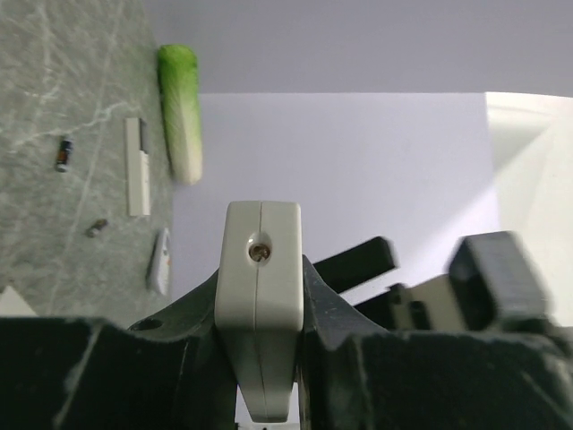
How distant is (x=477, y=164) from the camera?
97.7 cm

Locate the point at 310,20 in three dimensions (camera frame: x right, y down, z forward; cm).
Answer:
(5.2, -41.2, 72.7)

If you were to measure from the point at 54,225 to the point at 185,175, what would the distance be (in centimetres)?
48.6

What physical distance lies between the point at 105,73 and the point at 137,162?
0.429 ft

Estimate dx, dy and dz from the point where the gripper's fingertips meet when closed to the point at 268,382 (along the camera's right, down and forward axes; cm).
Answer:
(0.0, 3.6, -3.5)

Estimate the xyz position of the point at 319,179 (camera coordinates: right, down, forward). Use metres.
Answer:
(0.088, -0.098, 0.917)

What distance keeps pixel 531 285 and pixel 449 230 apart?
2.784ft

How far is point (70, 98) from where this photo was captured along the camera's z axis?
378 millimetres

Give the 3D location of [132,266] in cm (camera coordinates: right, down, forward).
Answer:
(-23.9, 7.7, 54.8)

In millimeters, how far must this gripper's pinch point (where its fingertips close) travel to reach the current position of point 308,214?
748

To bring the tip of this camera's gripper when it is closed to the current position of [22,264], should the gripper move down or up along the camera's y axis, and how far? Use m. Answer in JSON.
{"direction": "down", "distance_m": 0.022}

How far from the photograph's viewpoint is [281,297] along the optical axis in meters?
0.08

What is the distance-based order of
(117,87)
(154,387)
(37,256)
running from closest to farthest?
(154,387)
(37,256)
(117,87)

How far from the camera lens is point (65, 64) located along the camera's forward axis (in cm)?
37.3

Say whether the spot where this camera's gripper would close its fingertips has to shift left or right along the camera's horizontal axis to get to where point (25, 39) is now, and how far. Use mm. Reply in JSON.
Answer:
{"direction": "left", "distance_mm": 225}

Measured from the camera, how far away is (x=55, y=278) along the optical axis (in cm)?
33.5

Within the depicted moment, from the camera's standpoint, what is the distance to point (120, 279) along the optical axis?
1.630 ft

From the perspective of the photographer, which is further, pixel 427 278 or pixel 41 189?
pixel 427 278

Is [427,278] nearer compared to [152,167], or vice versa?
[152,167]

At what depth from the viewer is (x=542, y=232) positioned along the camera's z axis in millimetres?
1016

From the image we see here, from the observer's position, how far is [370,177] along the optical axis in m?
0.93

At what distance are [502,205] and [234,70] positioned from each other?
84.5 centimetres

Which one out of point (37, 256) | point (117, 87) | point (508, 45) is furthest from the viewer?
point (508, 45)

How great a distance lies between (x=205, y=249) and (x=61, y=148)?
519 mm

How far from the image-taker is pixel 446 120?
987 mm

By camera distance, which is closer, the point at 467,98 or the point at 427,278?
the point at 427,278

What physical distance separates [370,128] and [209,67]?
1.470 ft
